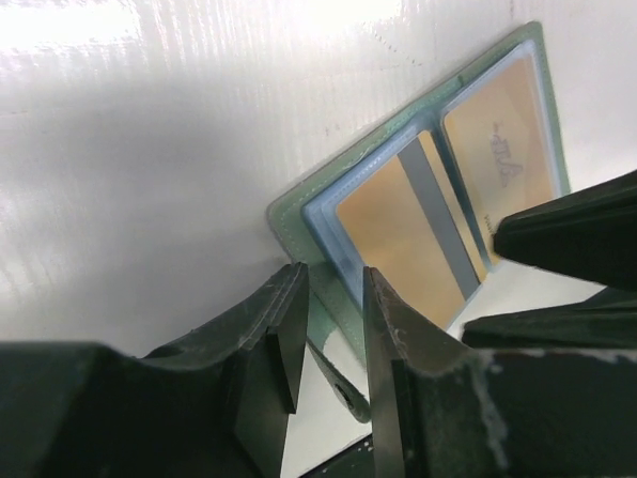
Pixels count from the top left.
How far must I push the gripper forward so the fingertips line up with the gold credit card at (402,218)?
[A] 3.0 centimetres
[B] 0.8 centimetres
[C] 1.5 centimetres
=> A
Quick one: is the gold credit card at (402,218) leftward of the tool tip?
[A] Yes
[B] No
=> B
